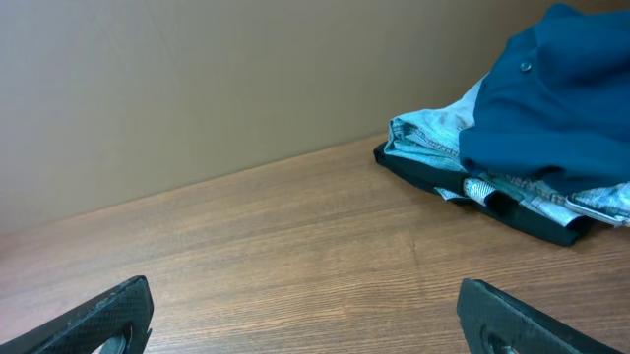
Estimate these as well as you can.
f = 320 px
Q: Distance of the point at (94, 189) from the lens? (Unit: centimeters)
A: 68.8
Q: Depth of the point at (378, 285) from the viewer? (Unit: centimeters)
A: 30.6
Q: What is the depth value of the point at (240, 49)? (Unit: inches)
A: 20.9
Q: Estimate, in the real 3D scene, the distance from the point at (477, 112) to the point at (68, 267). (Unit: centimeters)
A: 64.8
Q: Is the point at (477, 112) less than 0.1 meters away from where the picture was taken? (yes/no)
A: No.
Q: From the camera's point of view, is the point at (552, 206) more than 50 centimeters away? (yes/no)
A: No.
